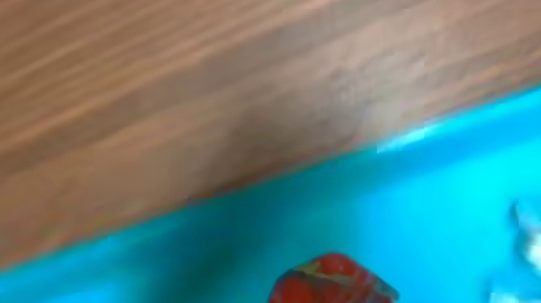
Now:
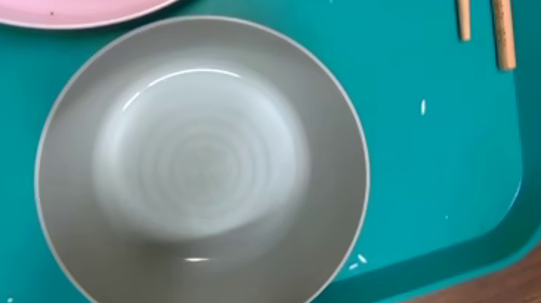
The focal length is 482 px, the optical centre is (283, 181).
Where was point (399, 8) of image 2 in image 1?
out of view
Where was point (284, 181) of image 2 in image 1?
out of view
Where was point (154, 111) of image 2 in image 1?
out of view
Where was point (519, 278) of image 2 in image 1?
out of view
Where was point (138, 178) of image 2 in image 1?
out of view
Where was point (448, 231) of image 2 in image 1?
out of view
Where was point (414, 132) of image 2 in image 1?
out of view
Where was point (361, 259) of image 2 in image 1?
out of view
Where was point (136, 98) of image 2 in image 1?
out of view
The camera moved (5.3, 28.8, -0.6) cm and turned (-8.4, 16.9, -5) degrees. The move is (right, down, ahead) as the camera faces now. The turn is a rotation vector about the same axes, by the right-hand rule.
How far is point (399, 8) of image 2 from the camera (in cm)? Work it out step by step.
Match in image 1: out of view, so can't triangulate
Depth ≈ 22.6 cm
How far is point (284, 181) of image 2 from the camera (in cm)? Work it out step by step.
Match in image 1: out of view, so can't triangulate
Depth ≈ 22.4 cm
